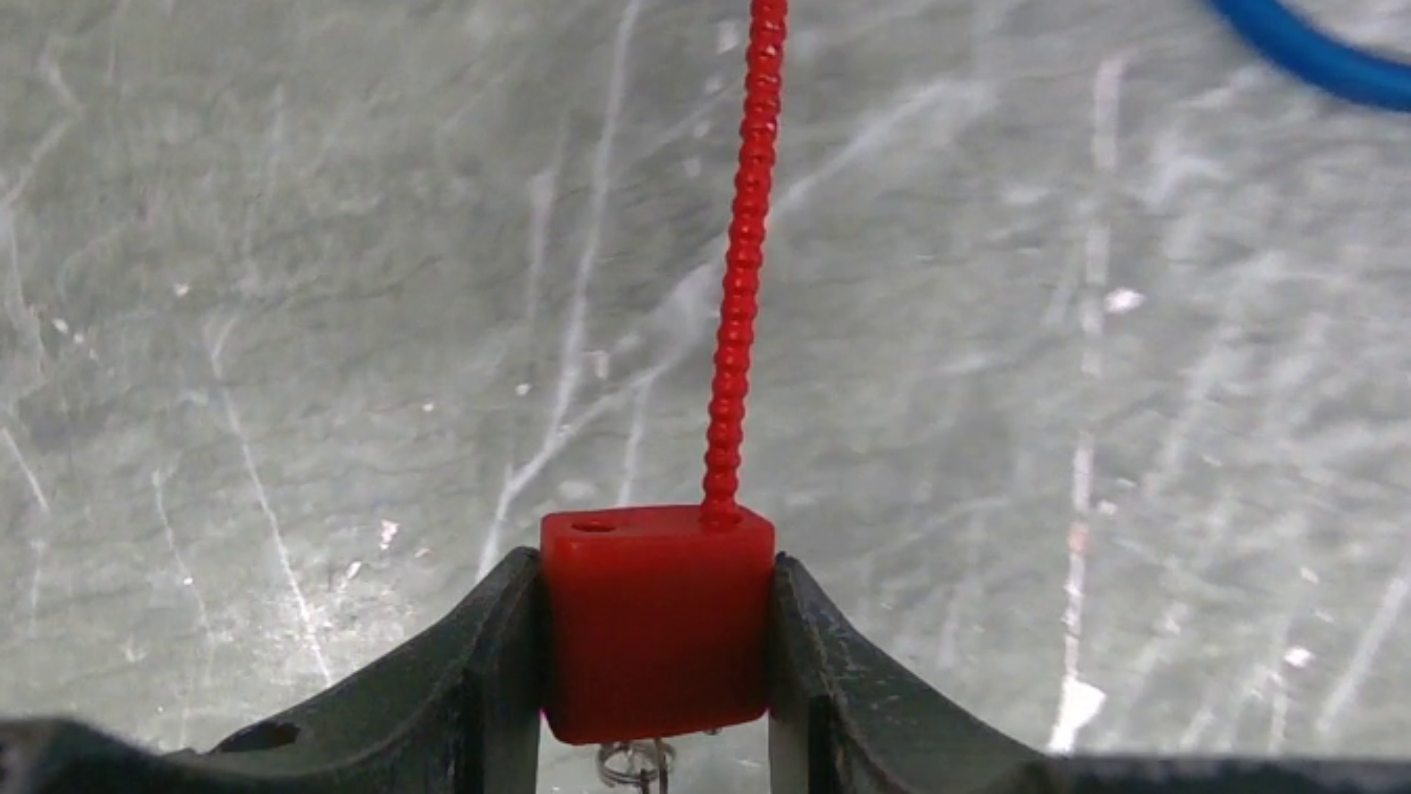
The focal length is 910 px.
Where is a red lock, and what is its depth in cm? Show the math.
Pixel: (658, 579)
Endpoints: (657, 508), (663, 736)
Size in the image = √((663 - 657)² + (736 - 508)²) = 228 px
Actual size ≈ 3.3 cm
Distance from the camera = focal length × actual size / size in the image = 910 × 3.3 / 228 = 13.2 cm
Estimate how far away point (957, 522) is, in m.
0.257
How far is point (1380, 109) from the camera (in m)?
0.250
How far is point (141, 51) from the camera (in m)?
0.189
